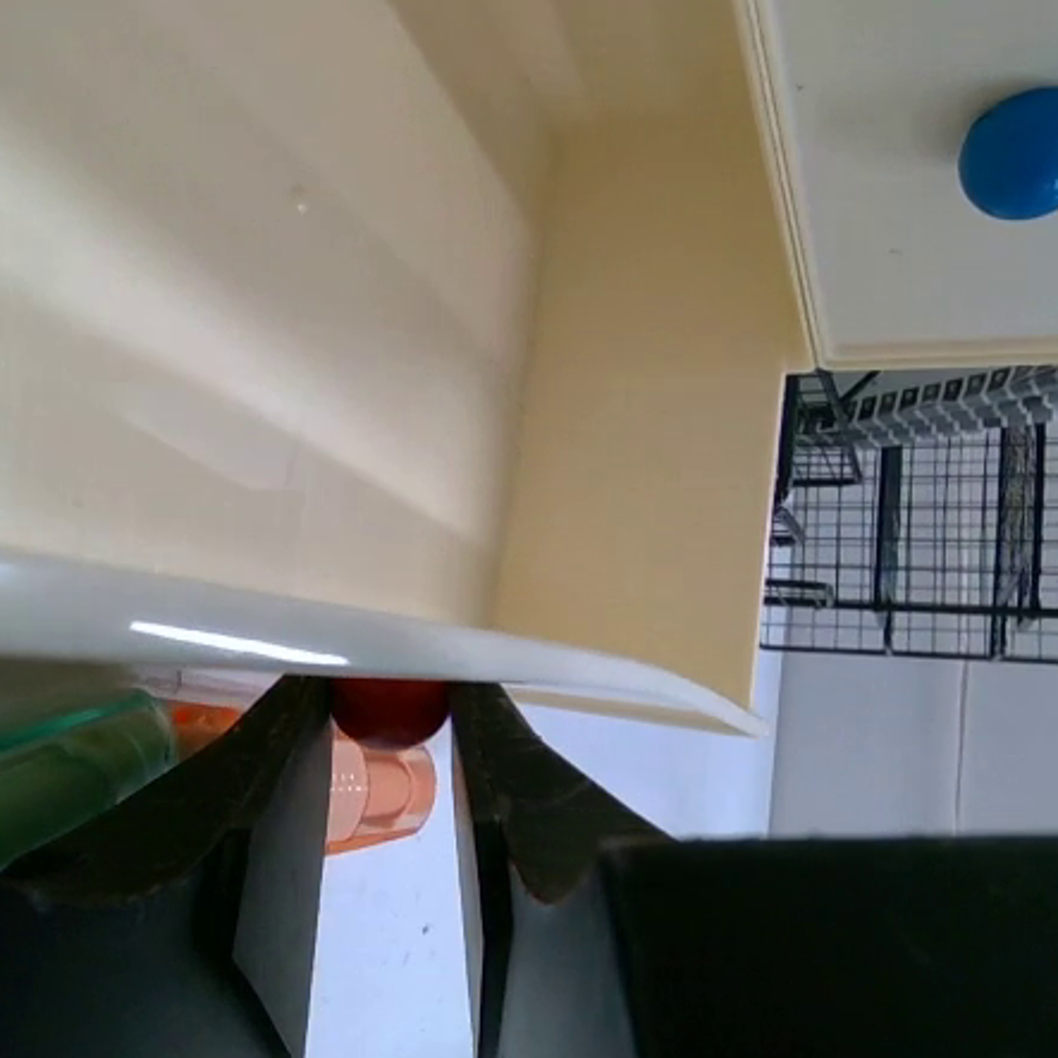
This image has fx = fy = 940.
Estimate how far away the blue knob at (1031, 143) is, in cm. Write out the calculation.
Actual size ≈ 1.8 cm
Edge pixels: (1031, 89), (1031, 218)
Apparent size = 218 - 89 = 129 px
Distance from the camera = focal length * actual size / apparent size = 940 * 1.8 / 129 = 13.1 cm
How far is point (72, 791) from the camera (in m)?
0.115
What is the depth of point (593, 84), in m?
0.244
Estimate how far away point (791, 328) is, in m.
0.224
